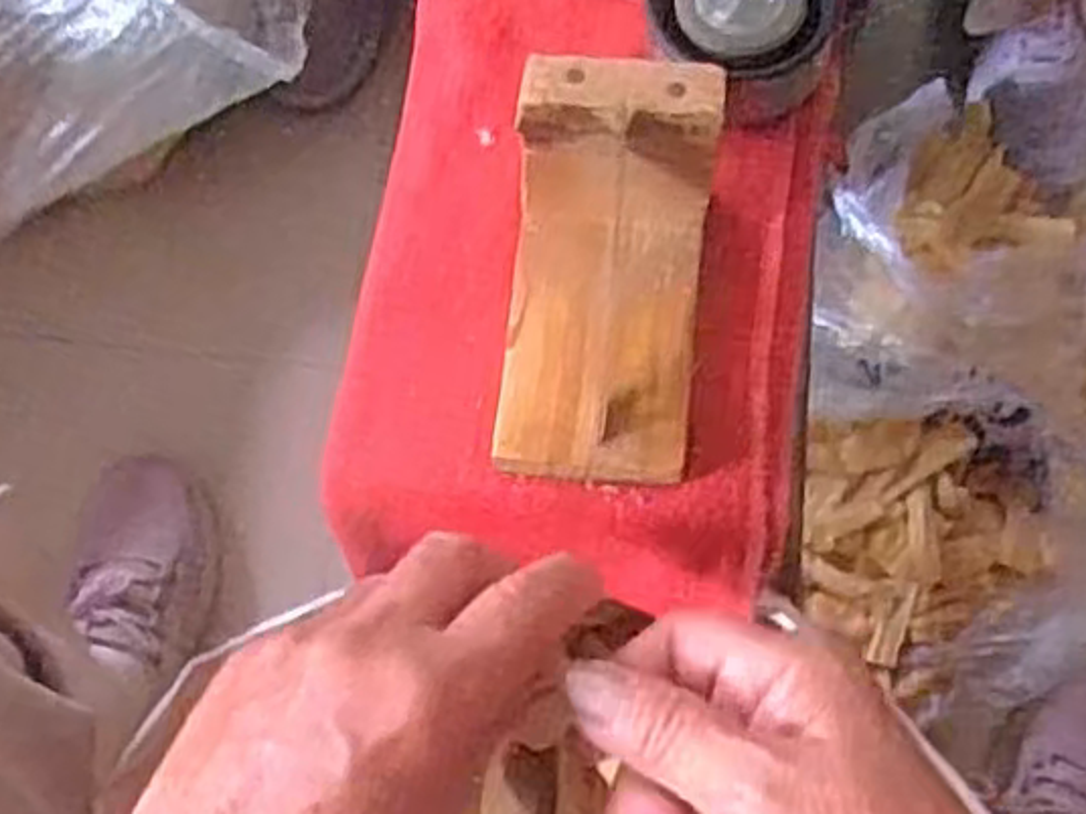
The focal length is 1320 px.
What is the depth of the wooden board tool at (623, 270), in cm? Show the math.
Edge pixels: (623, 60), (594, 483)
Physical span across the line of sight ≈ 12.7 cm
Apparent span = √((623 − 594)² + (483 − 60)²) = 424 px
Depth = focal length × physical span ÷ apparent span = 1320 × 12.7 ÷ 424 = 39.5 cm
